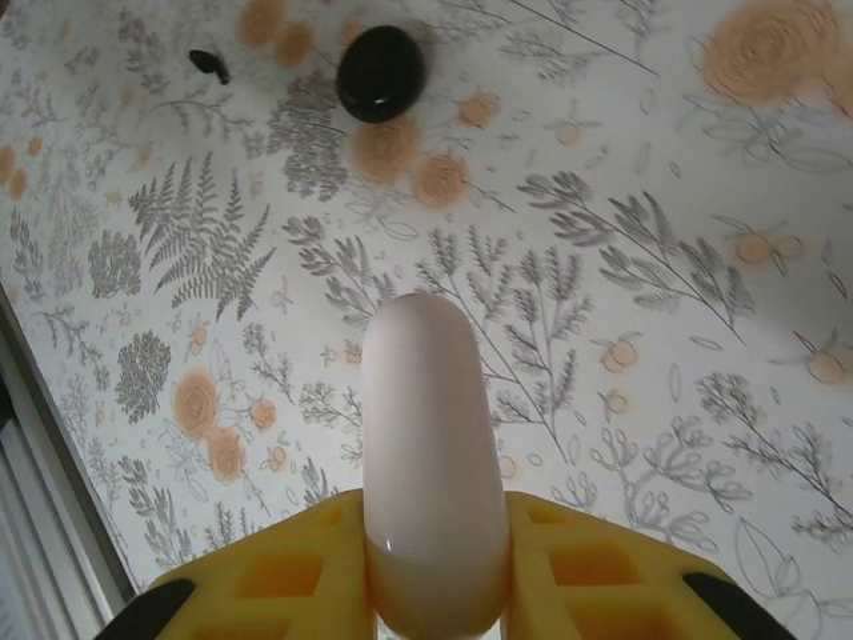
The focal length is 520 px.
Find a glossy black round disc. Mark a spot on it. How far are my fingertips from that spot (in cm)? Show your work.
Where the fingertips would meet: pixel (437, 517), depth ≈ 9.3 cm
Glossy black round disc: pixel (383, 67), depth ≈ 25.7 cm
Forward = object depth - fingertip depth = 25.7 - 9.3 = 16.4 cm
Right of the fingertips ≈ -2.5 cm
Down from the fingertips ≈ -16.1 cm
Distance = √(forward² + right² + down²) = √(16.4² + (-2.5)² + (-16.1)²) = 23.1 cm
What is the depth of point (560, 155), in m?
0.23
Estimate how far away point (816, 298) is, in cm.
18.0
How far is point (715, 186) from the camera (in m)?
0.20
